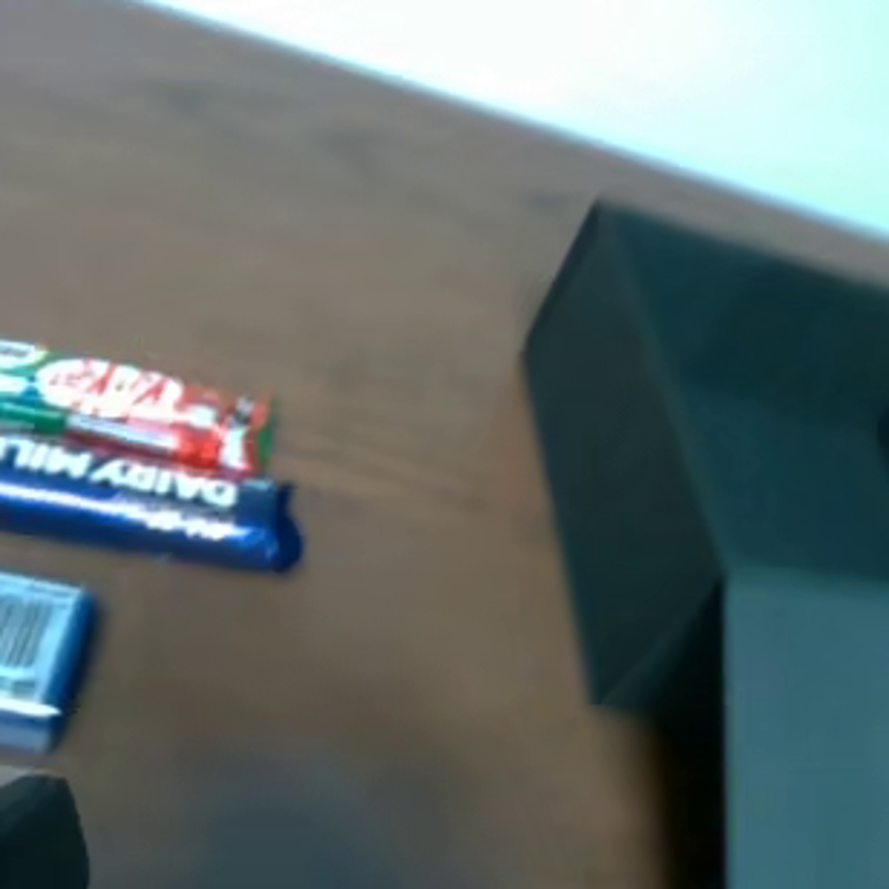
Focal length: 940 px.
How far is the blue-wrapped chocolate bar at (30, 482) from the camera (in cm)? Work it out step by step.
True size ≈ 2.7 cm
Opposite edges: (20, 531), (39, 438)
Apparent size = sqrt((39 - 20)^2 + (531 - 438)^2) = 95 px
Distance from the camera = focal length * true size / apparent size = 940 * 2.7 / 95 = 26.7 cm
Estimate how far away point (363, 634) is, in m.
0.29
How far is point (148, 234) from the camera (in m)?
0.38
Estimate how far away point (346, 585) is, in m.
0.30
